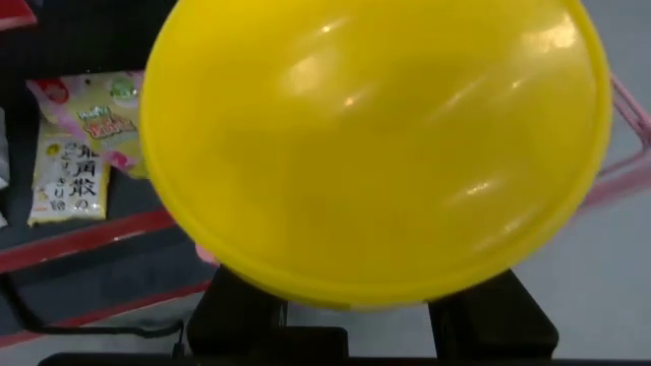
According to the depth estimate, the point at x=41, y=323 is 911 millimetres from the camera.
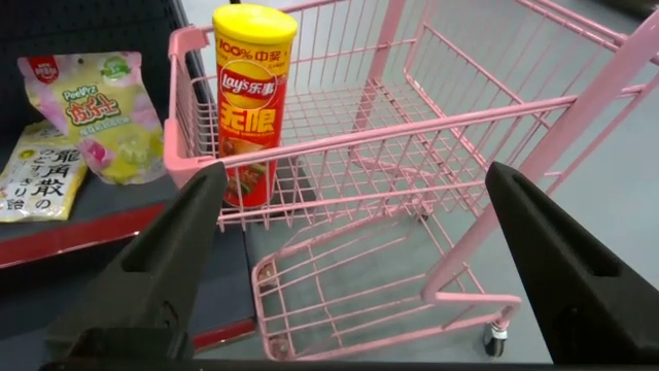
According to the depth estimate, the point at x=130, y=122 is 510 millimetres from the camera.
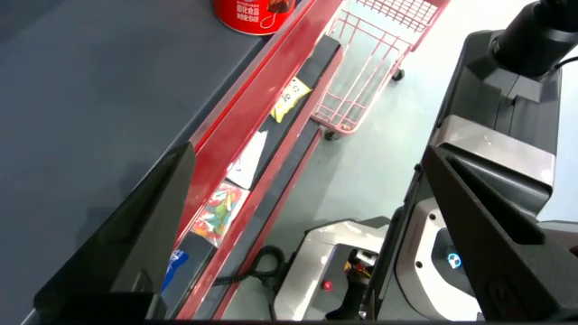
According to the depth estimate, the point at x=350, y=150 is 1300 millimetres from the camera.
